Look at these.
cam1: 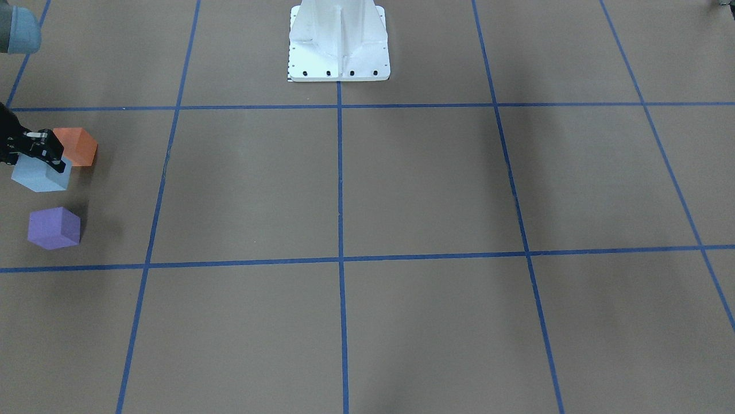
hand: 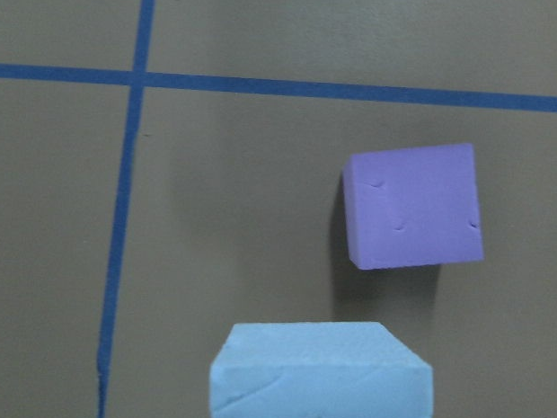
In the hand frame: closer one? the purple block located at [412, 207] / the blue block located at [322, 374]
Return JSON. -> {"estimate": "blue block"}
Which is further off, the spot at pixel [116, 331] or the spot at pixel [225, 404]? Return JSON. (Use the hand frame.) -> {"estimate": "spot at pixel [116, 331]"}
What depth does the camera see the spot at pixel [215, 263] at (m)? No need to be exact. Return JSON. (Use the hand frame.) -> {"estimate_m": 0.28}
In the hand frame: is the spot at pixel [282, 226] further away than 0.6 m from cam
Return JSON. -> {"estimate": false}
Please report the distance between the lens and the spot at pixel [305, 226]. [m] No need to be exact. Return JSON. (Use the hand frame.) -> {"estimate_m": 0.27}
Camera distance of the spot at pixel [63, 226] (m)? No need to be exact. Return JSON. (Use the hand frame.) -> {"estimate_m": 0.29}
